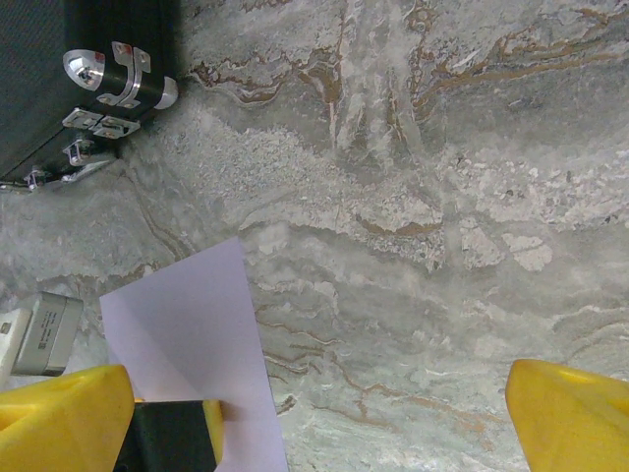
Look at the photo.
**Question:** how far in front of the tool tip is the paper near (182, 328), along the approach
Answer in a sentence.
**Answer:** The remaining forward travel before the fingers are even with the paper near (182, 328) is 14.4cm.

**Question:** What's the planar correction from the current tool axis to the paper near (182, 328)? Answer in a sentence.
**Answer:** The in-plane displacement from the gripper axis to the paper near (182, 328) amounts to 9.3cm left and 10.0cm down.

